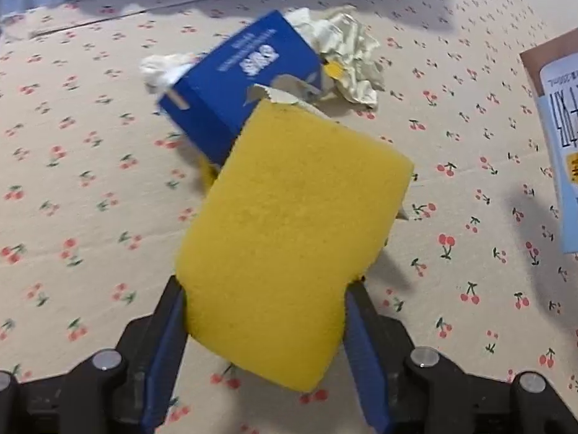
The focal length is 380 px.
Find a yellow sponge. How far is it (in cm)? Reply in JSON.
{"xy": [298, 213], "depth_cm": 12.0}
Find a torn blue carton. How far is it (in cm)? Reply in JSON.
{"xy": [209, 104], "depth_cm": 19.0}
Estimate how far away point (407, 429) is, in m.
0.063
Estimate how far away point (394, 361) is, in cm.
7.7
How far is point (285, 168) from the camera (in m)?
0.124
